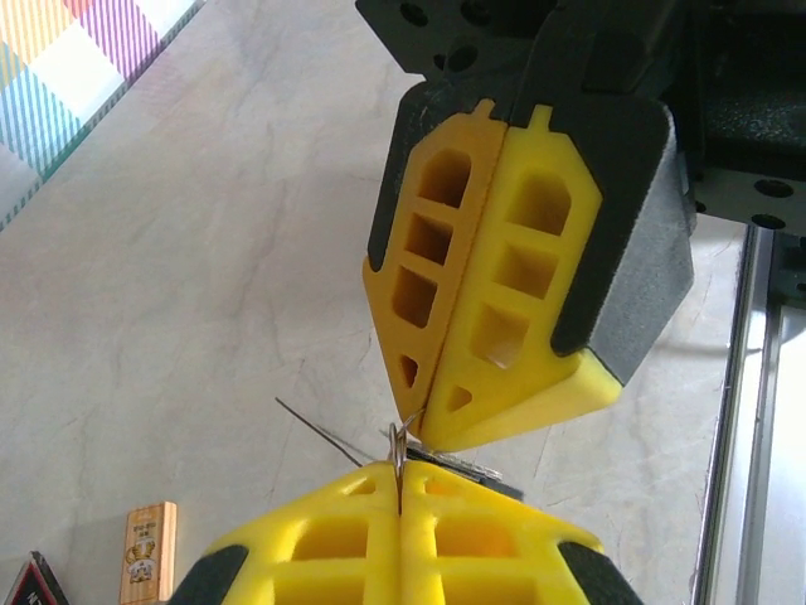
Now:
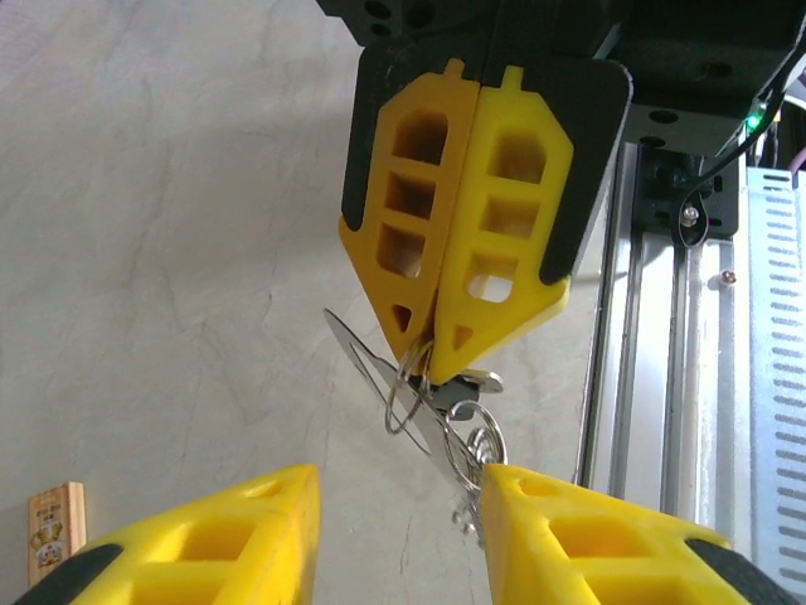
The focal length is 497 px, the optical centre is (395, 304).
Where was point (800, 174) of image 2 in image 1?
out of view
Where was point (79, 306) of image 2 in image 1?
[191, 332]
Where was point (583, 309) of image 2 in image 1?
[709, 385]
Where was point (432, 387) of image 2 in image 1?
on the gripper
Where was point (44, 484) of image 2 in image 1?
[143, 500]
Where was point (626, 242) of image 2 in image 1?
[761, 315]
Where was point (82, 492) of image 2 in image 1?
[175, 513]
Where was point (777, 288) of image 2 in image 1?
out of view
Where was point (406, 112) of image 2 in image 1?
moved
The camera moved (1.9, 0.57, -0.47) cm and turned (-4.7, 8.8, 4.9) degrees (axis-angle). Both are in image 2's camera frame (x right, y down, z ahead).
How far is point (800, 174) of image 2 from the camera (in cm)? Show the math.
Match in image 1: out of view, so can't triangulate
Estimated depth ≈ 37.0 cm
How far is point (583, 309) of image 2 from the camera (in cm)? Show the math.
Match in image 1: (709, 385)
Lens distortion: small
Without the rotation = (709, 385) rotated by (4.7, -8.8, -4.9) degrees = (613, 317)
Parallax in x = 613 - 583 = 30 px
Pixels from centre = 613 - 395 = 218 px
Depth = (focal length · move right - pixels from centre · move ahead) / parallax = (497 · 1.9 - 218 · (-0.47)) / 30 = (944.3 - (-102.46)) / 30 = 1046.76 / 30 = 34.9 cm
